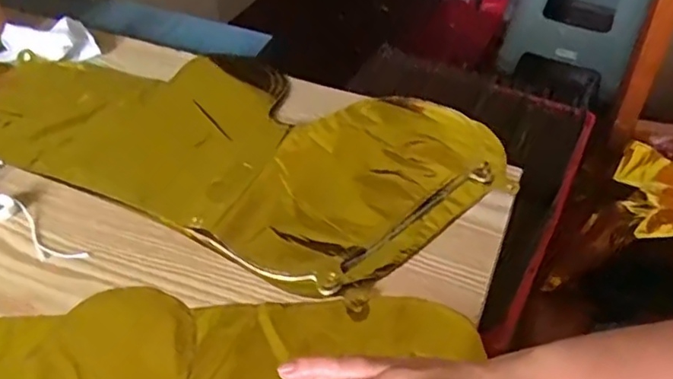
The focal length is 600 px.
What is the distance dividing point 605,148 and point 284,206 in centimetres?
66.9

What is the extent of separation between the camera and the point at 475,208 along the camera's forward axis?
0.434 meters

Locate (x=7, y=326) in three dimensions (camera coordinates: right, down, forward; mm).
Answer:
(-205, 86, 370)

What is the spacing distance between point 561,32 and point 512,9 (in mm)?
174

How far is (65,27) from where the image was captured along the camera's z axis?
1.846 feet

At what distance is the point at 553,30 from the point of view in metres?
1.927

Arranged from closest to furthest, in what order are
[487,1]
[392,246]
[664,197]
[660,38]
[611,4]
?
[392,246] < [664,197] < [660,38] < [611,4] < [487,1]

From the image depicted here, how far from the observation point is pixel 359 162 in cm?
46.0

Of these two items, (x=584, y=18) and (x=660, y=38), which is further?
(x=584, y=18)

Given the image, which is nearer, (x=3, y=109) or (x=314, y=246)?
(x=314, y=246)

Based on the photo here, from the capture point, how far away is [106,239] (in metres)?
0.419

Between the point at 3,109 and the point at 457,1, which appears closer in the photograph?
the point at 3,109

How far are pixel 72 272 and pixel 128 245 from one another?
0.040m

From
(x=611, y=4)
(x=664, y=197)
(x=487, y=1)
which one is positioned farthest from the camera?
(x=487, y=1)

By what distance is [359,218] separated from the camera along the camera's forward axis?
42.1 centimetres

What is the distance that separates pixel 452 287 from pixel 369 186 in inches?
3.93

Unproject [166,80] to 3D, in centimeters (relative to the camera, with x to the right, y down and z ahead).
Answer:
(-15.5, -9.9, 54.7)

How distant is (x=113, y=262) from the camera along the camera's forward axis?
1.328 feet

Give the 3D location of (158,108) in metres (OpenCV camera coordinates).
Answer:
(-0.156, -0.071, 0.528)

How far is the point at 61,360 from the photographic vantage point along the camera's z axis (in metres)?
0.354

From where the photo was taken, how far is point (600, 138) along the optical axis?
3.029ft

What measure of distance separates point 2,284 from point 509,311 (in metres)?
0.629

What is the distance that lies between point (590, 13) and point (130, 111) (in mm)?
1676
